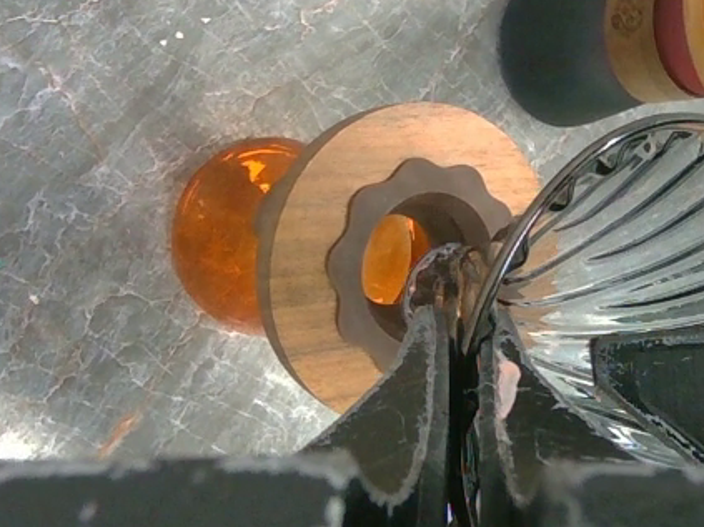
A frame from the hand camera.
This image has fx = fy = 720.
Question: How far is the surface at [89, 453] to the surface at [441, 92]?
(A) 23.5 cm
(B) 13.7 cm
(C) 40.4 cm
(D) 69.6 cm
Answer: (A) 23.5 cm

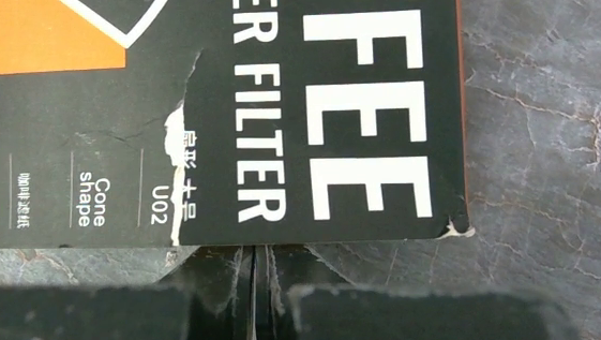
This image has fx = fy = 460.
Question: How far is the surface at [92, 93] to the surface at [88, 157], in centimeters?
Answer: 1.5 cm

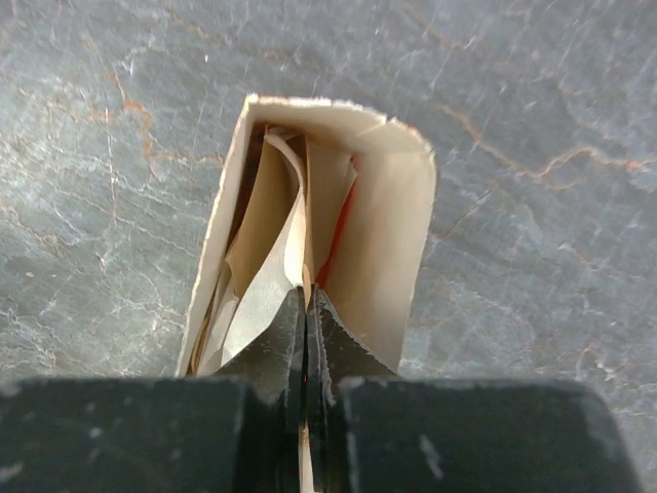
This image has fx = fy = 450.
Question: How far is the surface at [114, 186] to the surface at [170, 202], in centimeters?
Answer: 3.0 cm

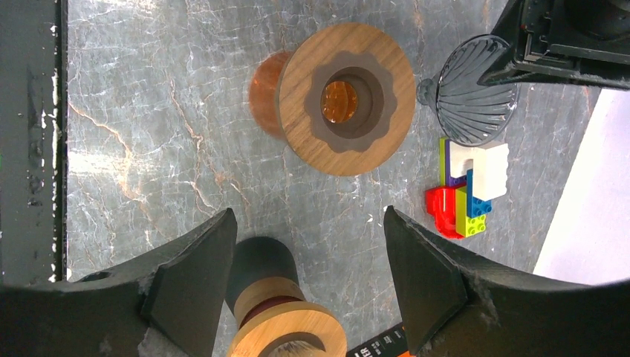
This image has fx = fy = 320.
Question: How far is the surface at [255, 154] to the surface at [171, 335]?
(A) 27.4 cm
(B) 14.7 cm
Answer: (A) 27.4 cm

